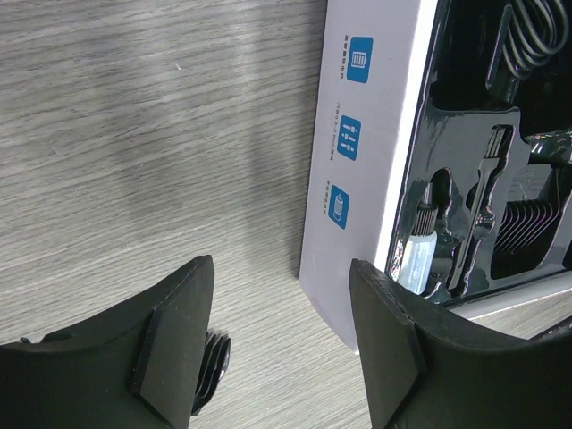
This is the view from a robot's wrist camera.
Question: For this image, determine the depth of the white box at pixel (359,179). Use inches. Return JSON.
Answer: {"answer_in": 6.1}

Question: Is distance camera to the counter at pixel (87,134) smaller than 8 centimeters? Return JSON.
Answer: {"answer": false}

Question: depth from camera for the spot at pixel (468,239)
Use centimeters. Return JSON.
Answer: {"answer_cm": 17.8}

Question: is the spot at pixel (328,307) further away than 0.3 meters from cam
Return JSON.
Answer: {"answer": false}

